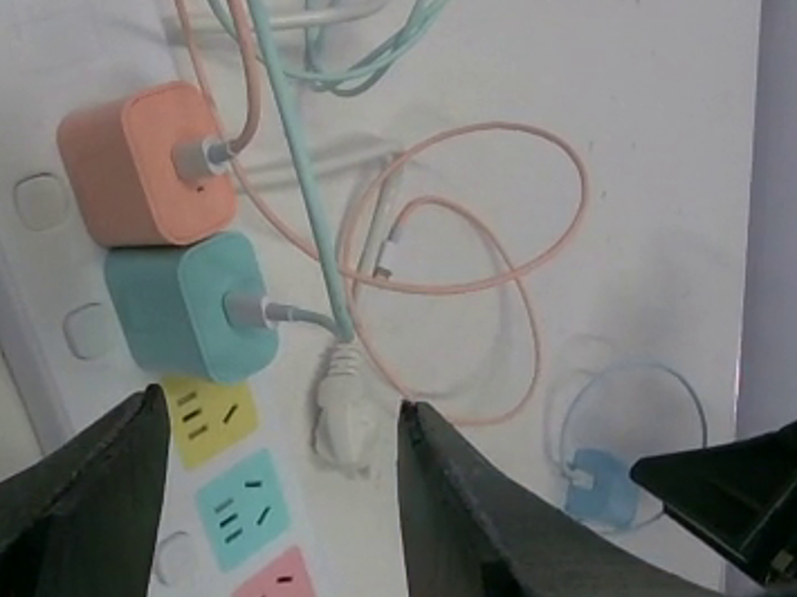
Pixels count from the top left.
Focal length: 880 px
Which horizontal direction does the teal plug seen at (167, 292) take toward the white plug seen at (346, 429) in this image, right or left?
A. left
B. right
B.
In the picture, does the path from the white plug seen at (346, 429) to the teal plug seen at (167, 292) go down or up?
A. down
B. up
B.
Thinking about the white plug seen at (346, 429), would the teal plug seen at (167, 292) need to go farther away from the camera or closer to the camera to end up in the same spot?
A. closer
B. farther
B.
Is the 4 cm finger gap too small to fit the white plug seen at (346, 429)?
A. No
B. Yes
A.
